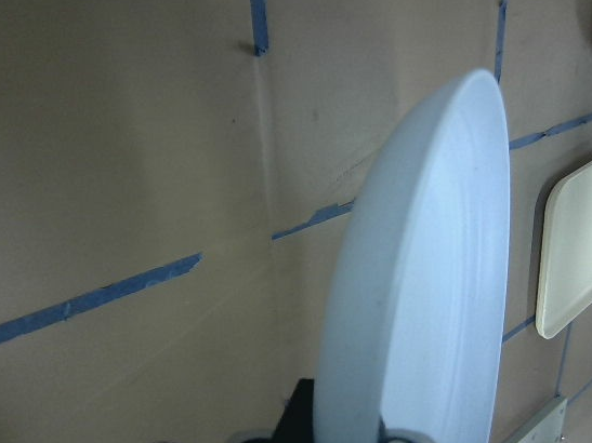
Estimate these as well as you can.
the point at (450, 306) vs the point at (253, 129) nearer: point at (450, 306)
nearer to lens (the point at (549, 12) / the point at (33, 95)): point at (33, 95)
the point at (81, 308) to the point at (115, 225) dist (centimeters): 5
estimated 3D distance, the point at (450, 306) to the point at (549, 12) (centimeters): 35
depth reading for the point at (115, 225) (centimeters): 27
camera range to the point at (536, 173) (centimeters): 53
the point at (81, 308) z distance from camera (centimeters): 28
